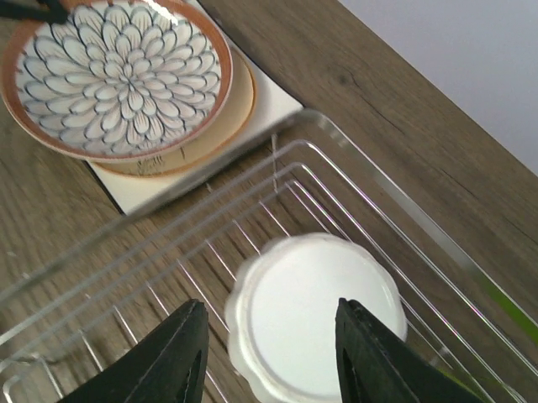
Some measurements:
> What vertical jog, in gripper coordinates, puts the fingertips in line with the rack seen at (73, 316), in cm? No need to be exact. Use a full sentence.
For the arm to point straight at the rack seen at (73, 316), its up/down shift in the gripper's frame is 14 centimeters down.
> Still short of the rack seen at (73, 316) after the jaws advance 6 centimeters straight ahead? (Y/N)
Y
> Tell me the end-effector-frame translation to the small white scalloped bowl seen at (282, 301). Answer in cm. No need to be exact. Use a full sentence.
Using the gripper's own axes, the move from the fingertips to the small white scalloped bowl seen at (282, 301) is 1 centimeter right, 9 centimeters down and 11 centimeters forward.
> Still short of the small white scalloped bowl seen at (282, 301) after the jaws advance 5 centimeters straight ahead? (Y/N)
Y
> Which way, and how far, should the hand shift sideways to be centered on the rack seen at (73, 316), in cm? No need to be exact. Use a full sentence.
For the fingers to line up with the rack seen at (73, 316), the hand should shift 17 centimeters left.
